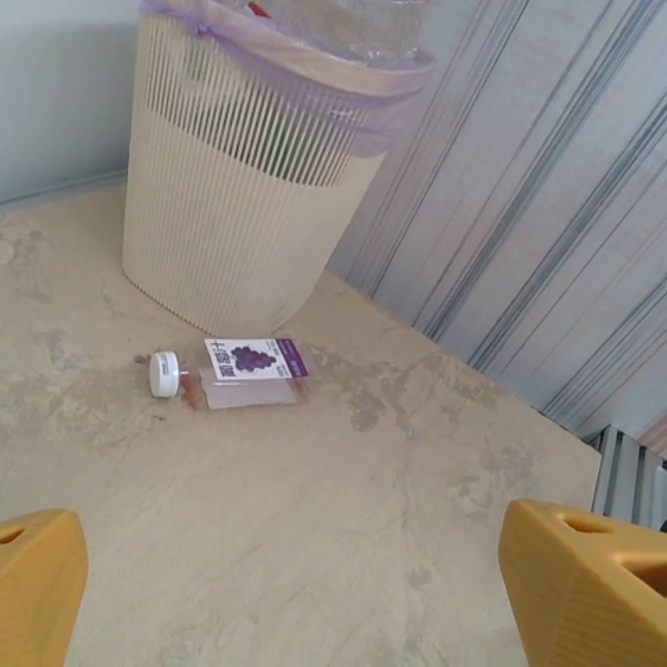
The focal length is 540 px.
[request] Okay, and how long is the label at (266, 357)? No need to be exact.
[reply] In the real world, the longest dimension of the label at (266, 357) is about 0.09 m.
[request] I'm curious how wide the beige bin at (248, 186) is. No need to be exact.
[reply] The beige bin at (248, 186) is roughly 0.22 m across.
[request] In this image, which is closer: the label at (266, 357) or the beige bin at (248, 186)?
[reply] Comparing how far the label at (266, 357) and the beige bin at (248, 186) are from the camera, the nearer is the beige bin.
